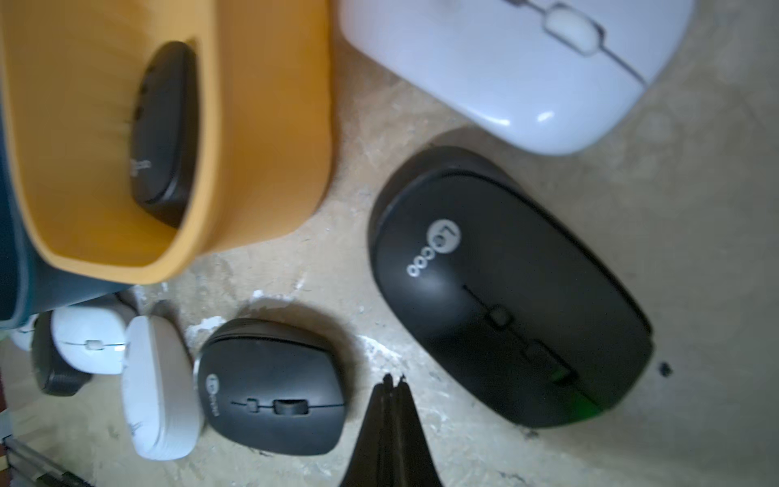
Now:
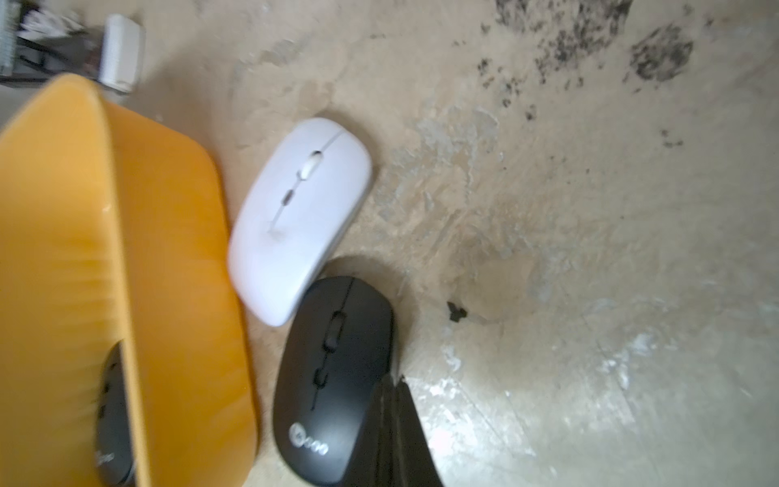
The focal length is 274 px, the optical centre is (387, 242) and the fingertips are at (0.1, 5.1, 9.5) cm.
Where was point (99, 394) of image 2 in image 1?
[134, 106]
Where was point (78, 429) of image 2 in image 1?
[110, 143]
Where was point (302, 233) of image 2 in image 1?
out of view
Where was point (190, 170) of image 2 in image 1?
out of view
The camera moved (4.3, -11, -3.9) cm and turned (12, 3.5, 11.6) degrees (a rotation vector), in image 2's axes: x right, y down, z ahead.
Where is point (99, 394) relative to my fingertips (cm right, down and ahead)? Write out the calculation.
Match in image 1: (134, 106)
Lens distortion: small, but non-square pixels can throw off triangulation
Estimated depth ≈ 19.4 cm
Right of the camera ≈ -20.5 cm
Down from the camera ≈ 10.1 cm
Offset = (right, down, depth) − fingertips = (-20.5, 10.1, 19.4) − (0.1, 5.1, 9.5) = (-20.6, 5.0, 9.9) cm
Between the fingers? no
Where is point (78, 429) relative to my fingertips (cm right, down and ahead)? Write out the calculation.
Match in image 1: (110, 143)
Lens distortion: small, but non-square pixels can throw off triangulation
Estimated depth ≈ 19.3 cm
Right of the camera ≈ -21.8 cm
Down from the camera ≈ 12.3 cm
Offset = (right, down, depth) − fingertips = (-21.8, 12.3, 19.3) − (0.1, 5.1, 9.5) = (-21.9, 7.2, 9.8) cm
Between the fingers? no
